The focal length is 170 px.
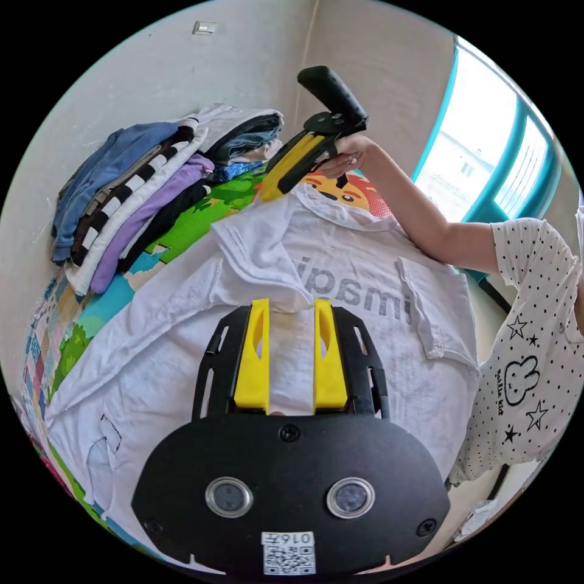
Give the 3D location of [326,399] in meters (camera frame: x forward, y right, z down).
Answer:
(0.061, 0.013, 0.041)

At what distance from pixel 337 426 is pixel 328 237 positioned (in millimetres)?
274

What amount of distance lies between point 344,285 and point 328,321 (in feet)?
0.469

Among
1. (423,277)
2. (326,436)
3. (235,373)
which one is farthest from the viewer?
(423,277)

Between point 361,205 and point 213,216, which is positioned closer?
point 213,216

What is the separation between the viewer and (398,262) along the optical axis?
0.857 feet

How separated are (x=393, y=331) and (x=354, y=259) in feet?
0.406

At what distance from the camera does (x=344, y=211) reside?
320 mm

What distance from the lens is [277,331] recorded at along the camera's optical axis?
0.621 feet

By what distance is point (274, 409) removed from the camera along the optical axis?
0.145m

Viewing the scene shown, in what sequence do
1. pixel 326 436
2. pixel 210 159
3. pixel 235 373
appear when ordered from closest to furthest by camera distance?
pixel 326 436 < pixel 235 373 < pixel 210 159

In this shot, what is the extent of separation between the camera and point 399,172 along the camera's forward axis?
21.9 cm

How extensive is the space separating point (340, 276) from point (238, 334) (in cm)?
18.3

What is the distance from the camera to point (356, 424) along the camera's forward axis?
0.154 ft

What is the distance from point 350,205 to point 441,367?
1.177ft

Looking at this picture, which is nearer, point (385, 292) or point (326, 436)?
point (326, 436)

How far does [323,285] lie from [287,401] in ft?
0.483

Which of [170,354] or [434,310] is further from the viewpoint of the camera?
[434,310]

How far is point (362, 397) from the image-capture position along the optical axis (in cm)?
6.1

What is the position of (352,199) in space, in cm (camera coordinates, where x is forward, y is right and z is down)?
(36.1, 14.0, -23.8)

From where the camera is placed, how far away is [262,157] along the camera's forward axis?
39.2 cm

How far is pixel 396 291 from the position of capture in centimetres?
23.3

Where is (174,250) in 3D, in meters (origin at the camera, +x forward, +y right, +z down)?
(0.243, -0.203, -0.080)
